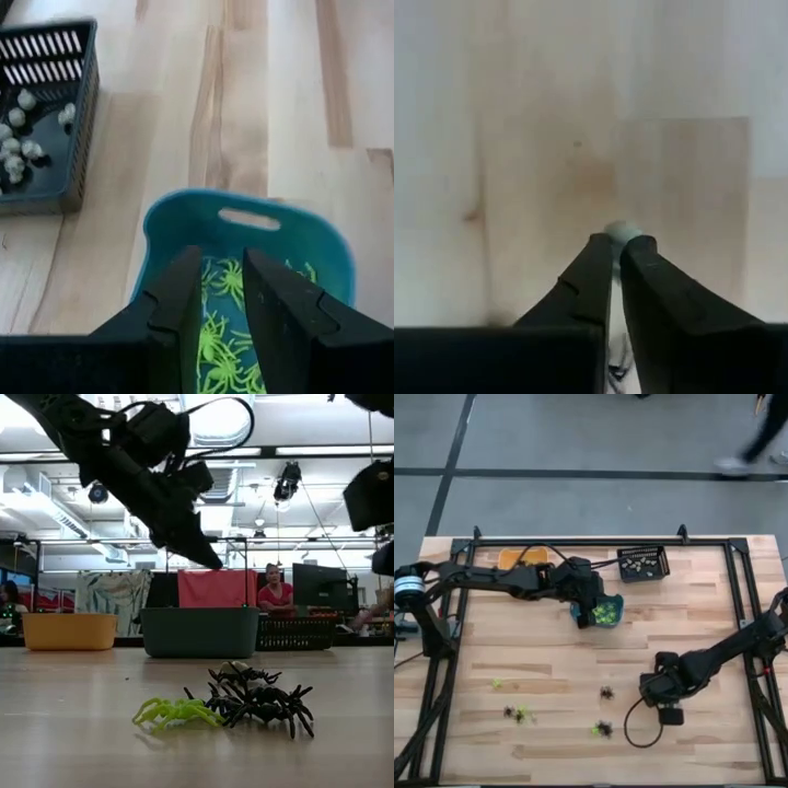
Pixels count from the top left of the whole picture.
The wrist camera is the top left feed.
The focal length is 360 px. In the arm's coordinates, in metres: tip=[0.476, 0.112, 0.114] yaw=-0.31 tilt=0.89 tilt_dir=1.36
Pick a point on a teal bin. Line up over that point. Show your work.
Teal bin: pixel (166, 225)
Going straight down, the gripper lands at: (230, 328)
Offset right in the image ≈ -0.032 m
Offset up in the image ≈ 0.048 m
Image right, in the arm's axes = (cos(yaw), sin(yaw)) = (cos(-0.31), sin(-0.31)) = (0.952, -0.305)
Image up, in the arm's axes = (-sin(yaw), cos(yaw)) = (0.305, 0.952)
Move = offset right · image right + offset up · image up = -0.032 · (0.952, -0.305) + 0.048 · (0.305, 0.952) = (-0.016, 0.055) m
Goal = tip + move = (0.476, 0.112) + (-0.016, 0.055) = (0.460, 0.167) m
Distance to move = √((-0.016)² + 0.055²) = 0.057 m
Lined up before the move (within 0.02 m)? 0.057 ≥ 0.02, so no
